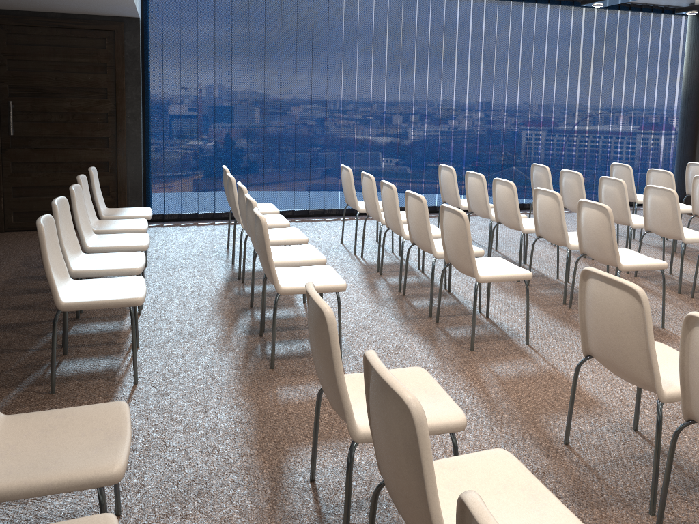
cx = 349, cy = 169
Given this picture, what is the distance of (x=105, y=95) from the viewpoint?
6.90 m

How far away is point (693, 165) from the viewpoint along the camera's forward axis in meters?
7.75

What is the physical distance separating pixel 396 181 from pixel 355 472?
5895 millimetres

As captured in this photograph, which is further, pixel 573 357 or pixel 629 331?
pixel 573 357

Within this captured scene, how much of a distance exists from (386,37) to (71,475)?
22.8ft

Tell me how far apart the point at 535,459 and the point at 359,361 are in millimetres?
1234

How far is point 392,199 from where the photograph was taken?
5.00 meters

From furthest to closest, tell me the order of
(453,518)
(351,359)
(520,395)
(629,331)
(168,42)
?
(168,42) > (351,359) > (520,395) > (629,331) > (453,518)

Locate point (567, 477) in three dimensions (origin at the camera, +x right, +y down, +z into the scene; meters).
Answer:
(0.93, 1.31, 2.55)

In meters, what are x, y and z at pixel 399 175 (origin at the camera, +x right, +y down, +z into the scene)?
(0.69, 0.08, 8.26)

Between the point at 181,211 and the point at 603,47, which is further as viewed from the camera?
the point at 603,47

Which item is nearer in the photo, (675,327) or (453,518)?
(453,518)

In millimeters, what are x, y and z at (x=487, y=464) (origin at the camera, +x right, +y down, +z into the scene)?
(423, 909, 1841)

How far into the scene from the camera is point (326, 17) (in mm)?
7736

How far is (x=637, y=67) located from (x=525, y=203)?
2.77 meters

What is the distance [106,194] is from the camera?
7.03 metres

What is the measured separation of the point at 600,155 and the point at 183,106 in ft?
20.4

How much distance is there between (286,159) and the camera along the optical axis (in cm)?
778

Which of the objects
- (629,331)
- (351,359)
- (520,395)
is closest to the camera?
(629,331)

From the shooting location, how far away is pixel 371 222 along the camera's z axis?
784cm

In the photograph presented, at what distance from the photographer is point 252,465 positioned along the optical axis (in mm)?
2577

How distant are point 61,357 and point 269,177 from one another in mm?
4339

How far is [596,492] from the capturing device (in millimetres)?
2453
